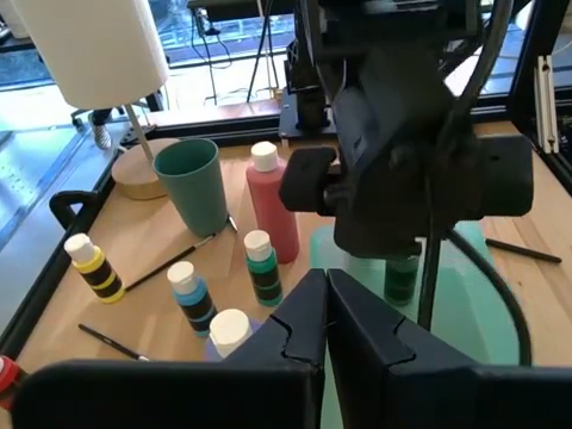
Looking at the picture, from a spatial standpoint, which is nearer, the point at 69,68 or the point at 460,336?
the point at 460,336

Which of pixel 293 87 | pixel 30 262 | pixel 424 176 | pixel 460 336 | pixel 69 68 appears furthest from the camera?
pixel 30 262

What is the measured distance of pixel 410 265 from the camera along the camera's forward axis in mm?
386

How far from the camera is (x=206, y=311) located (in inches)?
16.26

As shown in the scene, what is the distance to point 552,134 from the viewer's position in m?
0.60

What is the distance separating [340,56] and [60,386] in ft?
0.60

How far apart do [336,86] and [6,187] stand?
276.3 centimetres

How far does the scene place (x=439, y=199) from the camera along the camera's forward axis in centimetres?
18.4

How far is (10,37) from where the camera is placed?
1775mm

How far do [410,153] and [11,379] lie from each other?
15.98 inches

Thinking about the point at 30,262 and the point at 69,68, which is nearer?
the point at 69,68

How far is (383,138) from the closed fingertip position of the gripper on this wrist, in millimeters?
81

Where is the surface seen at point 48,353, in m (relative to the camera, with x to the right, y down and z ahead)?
(-0.279, 0.163, 0.448)

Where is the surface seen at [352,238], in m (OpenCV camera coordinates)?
(0.041, 0.015, 0.239)

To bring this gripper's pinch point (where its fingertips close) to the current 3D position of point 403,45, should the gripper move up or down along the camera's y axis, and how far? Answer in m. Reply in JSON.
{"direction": "up", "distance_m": 0.096}

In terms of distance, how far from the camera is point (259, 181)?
41.8cm

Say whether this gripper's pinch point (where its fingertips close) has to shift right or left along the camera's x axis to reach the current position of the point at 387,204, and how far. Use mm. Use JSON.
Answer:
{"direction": "right", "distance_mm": 38}

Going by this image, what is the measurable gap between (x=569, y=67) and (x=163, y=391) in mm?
3369

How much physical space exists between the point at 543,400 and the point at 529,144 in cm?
27.0

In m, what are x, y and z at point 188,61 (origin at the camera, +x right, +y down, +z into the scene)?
(-0.798, -1.260, 3.178)

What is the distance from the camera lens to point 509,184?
24.5 centimetres

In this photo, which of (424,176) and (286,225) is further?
(286,225)

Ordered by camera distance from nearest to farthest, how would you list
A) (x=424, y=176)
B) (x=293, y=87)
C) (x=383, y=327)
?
1. (x=383, y=327)
2. (x=424, y=176)
3. (x=293, y=87)

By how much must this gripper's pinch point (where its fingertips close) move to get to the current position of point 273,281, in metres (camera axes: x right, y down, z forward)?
(-0.024, 0.055, 0.324)

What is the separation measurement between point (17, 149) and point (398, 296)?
3.09 meters

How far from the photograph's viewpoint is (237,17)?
3.448 feet

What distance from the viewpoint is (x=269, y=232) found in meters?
0.47
